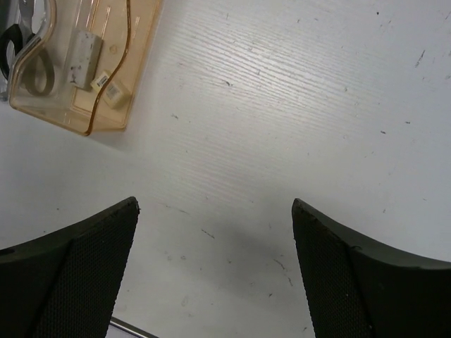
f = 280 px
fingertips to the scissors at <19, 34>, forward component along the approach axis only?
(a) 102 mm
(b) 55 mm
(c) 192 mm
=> c
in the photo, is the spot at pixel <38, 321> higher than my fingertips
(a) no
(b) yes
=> a
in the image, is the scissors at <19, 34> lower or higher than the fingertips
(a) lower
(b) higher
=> b
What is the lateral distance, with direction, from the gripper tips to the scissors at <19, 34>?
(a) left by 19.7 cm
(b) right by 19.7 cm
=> a
